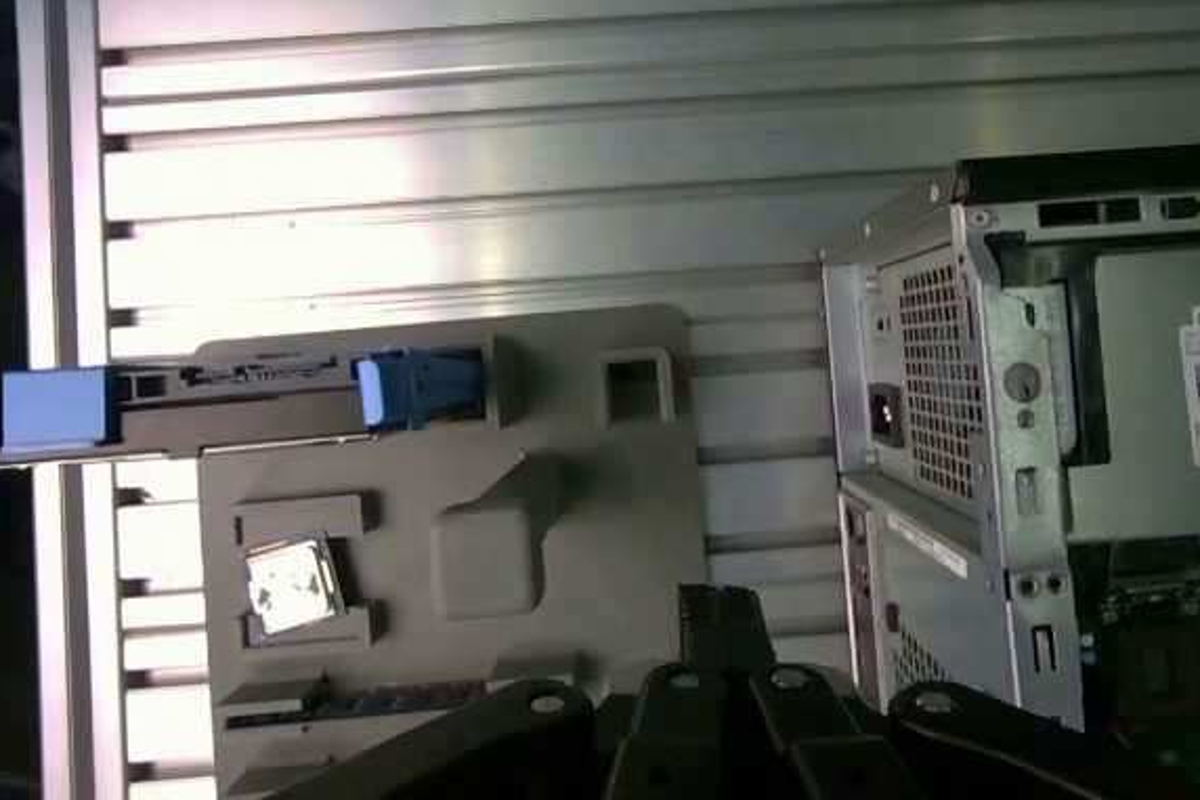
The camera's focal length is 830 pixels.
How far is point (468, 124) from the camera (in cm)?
37.8
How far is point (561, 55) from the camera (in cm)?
38.0
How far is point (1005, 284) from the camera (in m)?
0.206
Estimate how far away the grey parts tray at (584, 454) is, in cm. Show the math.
True size ≈ 21.6 cm
Edge pixels: (207, 571), (702, 529)
Apparent size = sqrt((702 - 207)^2 + (571 - 529)^2) = 497 px
Distance = focal length * true size / apparent size = 830 * 21.6 / 497 = 36.1 cm
